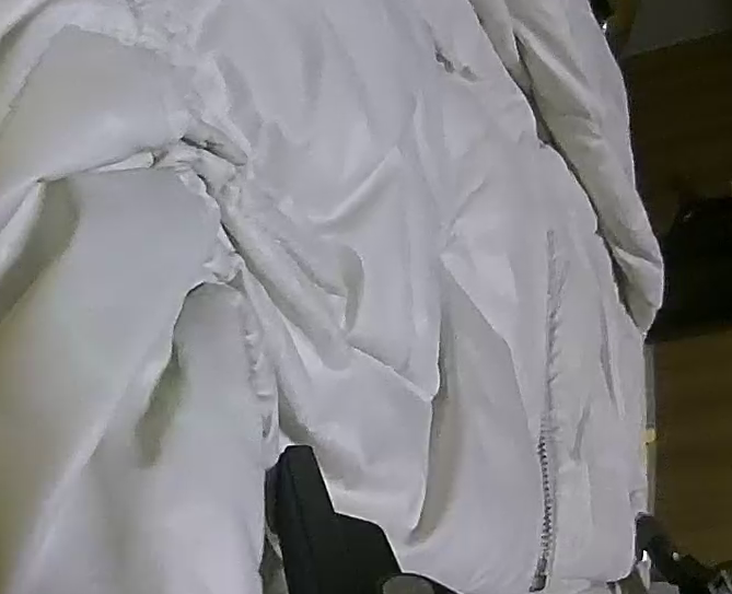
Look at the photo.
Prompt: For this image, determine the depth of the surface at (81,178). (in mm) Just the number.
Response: 84

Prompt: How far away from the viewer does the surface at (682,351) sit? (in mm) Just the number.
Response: 1779

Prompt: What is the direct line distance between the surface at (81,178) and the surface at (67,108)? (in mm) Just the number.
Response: 11

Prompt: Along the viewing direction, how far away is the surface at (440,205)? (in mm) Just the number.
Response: 213

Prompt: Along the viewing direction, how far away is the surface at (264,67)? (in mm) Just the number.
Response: 134

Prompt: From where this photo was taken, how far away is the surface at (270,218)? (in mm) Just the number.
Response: 128

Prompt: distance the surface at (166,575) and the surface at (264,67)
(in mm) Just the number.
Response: 103

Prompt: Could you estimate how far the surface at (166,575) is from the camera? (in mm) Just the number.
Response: 69

